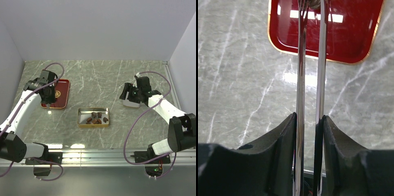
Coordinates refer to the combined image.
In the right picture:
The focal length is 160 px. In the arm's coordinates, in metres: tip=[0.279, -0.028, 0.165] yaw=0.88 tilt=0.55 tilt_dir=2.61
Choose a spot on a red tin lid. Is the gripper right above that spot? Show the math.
Red tin lid: pixel (350, 36)
Spot straight below the gripper: (322, 80)
Offset right in the picture ≈ 0.044 m
Offset up in the picture ≈ 0.075 m
Picture right, in the arm's axes = (cos(yaw), sin(yaw)) = (cos(0.88), sin(0.88)) = (0.637, 0.771)
Picture up, in the arm's axes = (-sin(yaw), cos(yaw)) = (-0.771, 0.637)
Move = offset right × picture right + offset up × picture up = 0.044 × (0.637, 0.771) + 0.075 × (-0.771, 0.637) = (-0.030, 0.082) m
Goal = tip + move = (0.279, -0.028) + (-0.030, 0.082) = (0.249, 0.054) m
Distance to move = √((-0.030)² + 0.082²) = 0.087 m
Lined up (within 0.02 m)? 0.087 ≥ 0.02, so no
